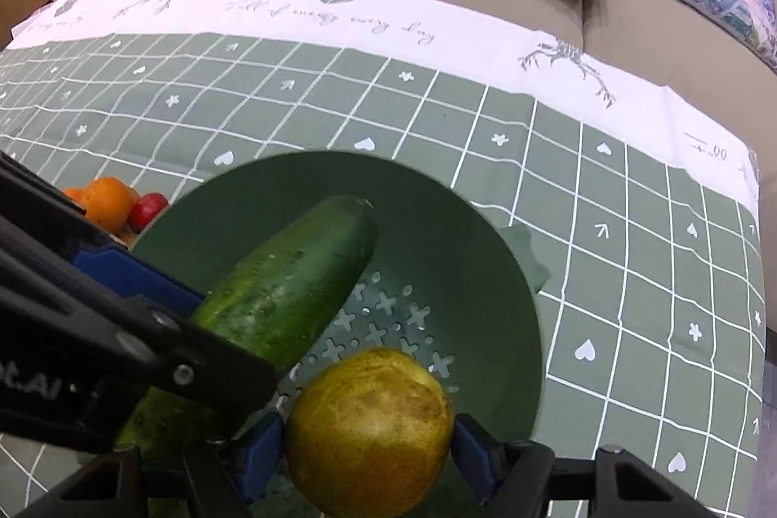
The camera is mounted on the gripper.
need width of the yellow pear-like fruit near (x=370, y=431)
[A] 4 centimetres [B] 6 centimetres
B
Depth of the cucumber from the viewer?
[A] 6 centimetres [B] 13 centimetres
B
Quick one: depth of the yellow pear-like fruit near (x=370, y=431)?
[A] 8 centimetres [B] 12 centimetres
B
